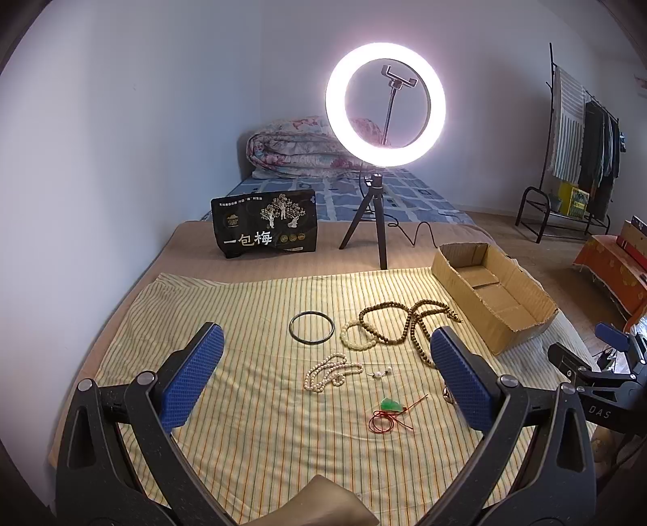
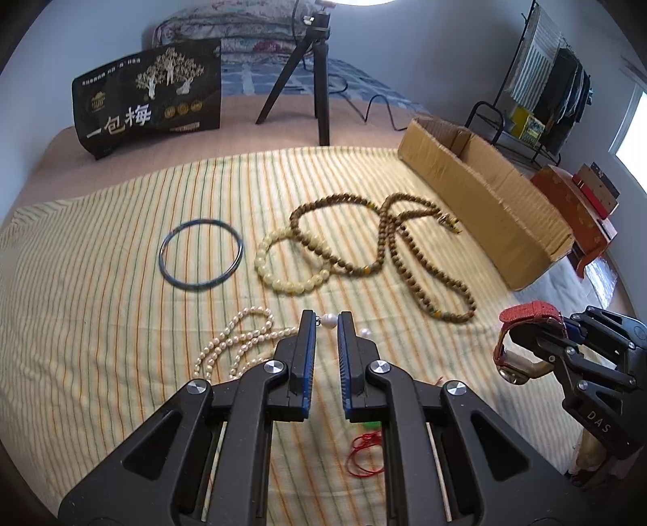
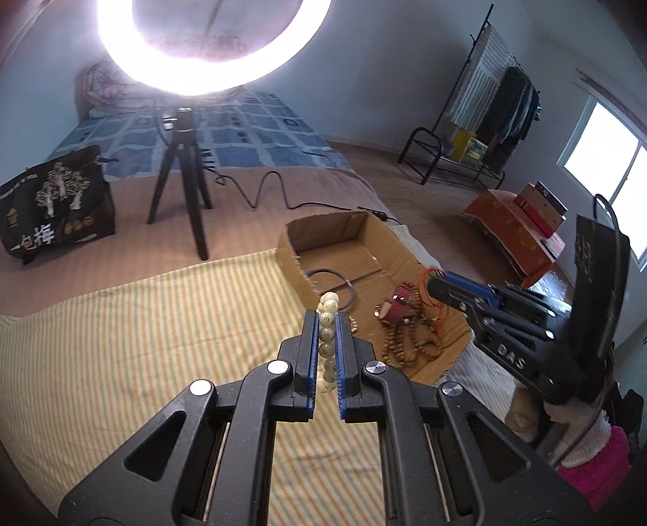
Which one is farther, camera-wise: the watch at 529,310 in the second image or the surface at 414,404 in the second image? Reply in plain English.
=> The watch at 529,310 in the second image is further.
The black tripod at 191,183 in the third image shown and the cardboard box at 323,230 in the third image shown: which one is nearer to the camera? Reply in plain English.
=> The black tripod is the nearer one.
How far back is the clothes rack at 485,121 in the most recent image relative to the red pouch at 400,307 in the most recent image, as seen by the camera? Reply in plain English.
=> Looks like 53.6 in.
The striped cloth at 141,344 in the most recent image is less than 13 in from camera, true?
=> Yes.
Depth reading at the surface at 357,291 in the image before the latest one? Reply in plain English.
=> About 7.2 in from the camera.
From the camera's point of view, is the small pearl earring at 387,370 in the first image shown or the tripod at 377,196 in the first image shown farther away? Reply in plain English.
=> That's the tripod.
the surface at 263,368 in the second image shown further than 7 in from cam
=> No.
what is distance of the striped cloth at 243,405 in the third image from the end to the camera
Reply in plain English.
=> Estimated at 10.2 in.
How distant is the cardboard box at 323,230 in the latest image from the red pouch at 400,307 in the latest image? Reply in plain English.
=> Around 6.4 in, point to point.
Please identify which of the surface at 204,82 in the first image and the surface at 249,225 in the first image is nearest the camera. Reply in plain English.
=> The closer one is the surface at 249,225 in the first image.
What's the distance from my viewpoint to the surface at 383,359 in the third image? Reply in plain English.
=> The camera is 11.2 in from the surface at 383,359 in the third image.
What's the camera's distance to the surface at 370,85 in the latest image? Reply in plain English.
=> The camera is 58.7 in from the surface at 370,85 in the latest image.
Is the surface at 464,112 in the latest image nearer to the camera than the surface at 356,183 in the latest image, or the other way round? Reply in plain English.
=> The surface at 356,183 in the latest image.
